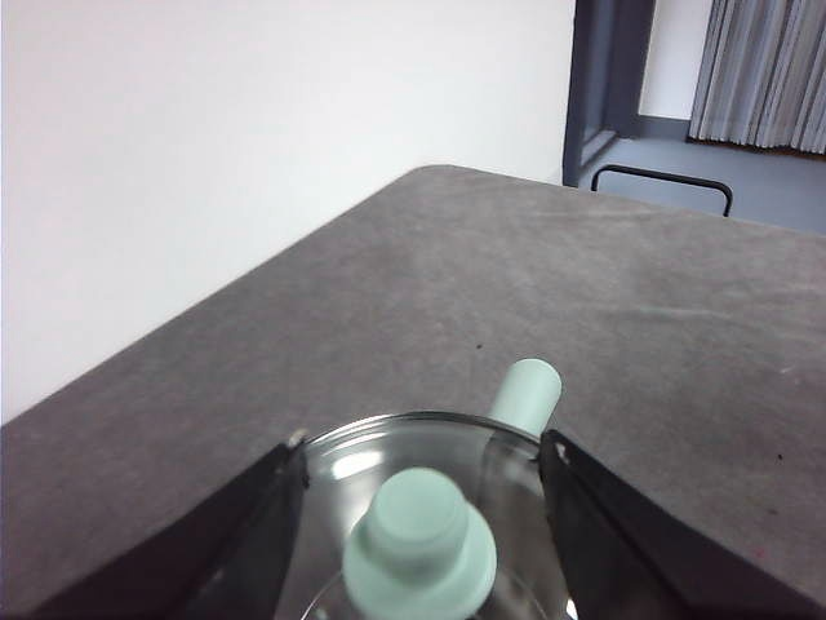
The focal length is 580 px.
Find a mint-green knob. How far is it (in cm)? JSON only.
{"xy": [420, 554], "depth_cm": 17.2}
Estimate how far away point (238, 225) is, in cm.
62.8
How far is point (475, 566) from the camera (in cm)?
18.5
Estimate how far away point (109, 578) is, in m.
0.074
